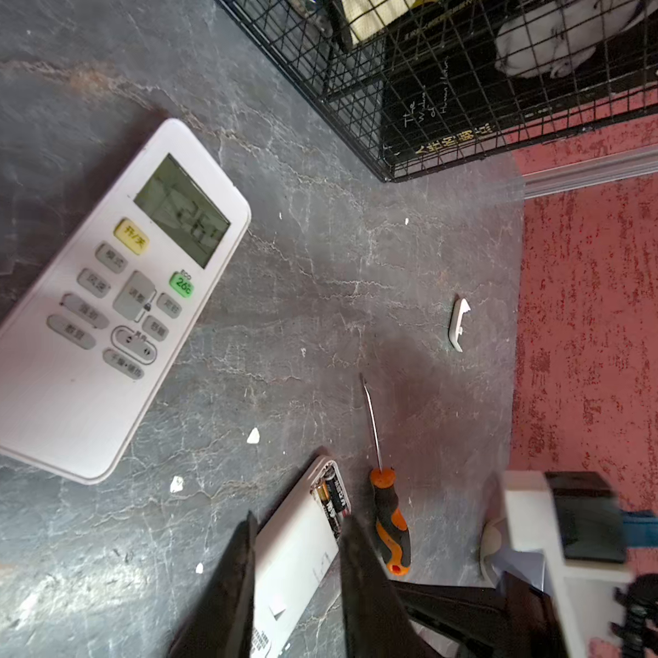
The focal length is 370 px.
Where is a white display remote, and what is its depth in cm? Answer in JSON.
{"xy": [52, 393], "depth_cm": 12.0}
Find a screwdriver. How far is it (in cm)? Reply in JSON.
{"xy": [392, 528], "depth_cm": 28.8}
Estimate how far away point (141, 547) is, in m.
0.159
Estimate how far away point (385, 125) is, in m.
0.304
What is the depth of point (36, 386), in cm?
11.7
